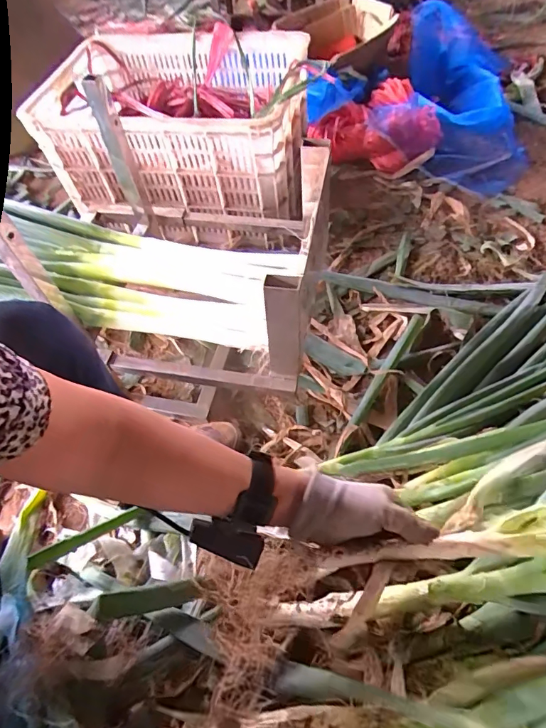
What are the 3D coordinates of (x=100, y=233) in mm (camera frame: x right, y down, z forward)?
(-280, -212, 730)

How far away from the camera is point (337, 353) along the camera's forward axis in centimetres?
81.9

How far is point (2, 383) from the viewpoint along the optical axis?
267mm

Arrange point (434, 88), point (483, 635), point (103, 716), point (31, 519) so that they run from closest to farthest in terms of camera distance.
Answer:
point (483, 635), point (103, 716), point (31, 519), point (434, 88)

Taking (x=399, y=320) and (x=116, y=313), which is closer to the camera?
(x=116, y=313)

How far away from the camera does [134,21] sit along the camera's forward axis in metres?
1.727

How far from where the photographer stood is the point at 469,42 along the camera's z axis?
1191mm

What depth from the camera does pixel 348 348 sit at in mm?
814

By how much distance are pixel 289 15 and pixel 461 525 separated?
5.159 feet

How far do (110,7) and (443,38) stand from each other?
133.7cm

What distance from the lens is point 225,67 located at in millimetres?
941

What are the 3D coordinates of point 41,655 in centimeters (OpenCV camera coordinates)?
(-25.4, 32.1, 49.5)

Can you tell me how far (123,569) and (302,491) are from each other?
1.269 feet

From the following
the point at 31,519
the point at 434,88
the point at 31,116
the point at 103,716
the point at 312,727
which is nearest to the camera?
the point at 312,727

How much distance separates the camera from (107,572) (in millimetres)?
650

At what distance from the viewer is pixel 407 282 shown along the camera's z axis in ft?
2.858

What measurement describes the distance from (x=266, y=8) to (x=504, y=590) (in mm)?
1885

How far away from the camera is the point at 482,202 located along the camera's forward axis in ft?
3.325

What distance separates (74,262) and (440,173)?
83.1cm

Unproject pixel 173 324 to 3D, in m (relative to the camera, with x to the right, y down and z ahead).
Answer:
(-0.141, -0.056, 0.636)

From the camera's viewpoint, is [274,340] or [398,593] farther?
[274,340]

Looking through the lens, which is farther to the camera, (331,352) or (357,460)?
(331,352)

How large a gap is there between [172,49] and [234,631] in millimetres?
1060
